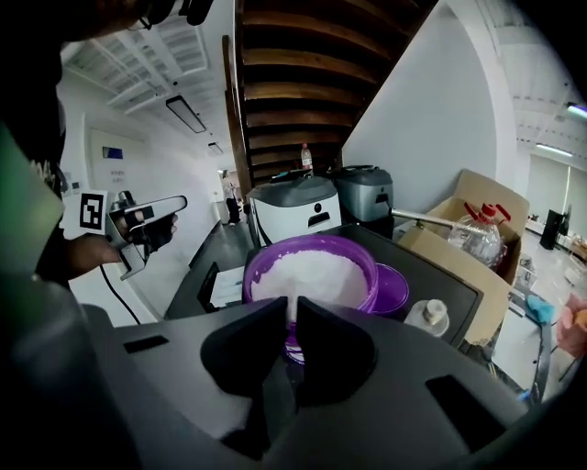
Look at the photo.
Taking depth into account, point column 406, row 187 and point column 294, row 220 are 117.9 cm apart.
Comparing how far point column 185, row 172 and point column 193, row 120 are from the camera, the nearer is point column 193, row 120.
Measured point to point, point column 382, row 240 and point column 193, row 120 are 268.5 cm apart.
Between point column 182, row 242 and point column 382, row 240, the greater distance from the camera belongs to point column 182, row 242.
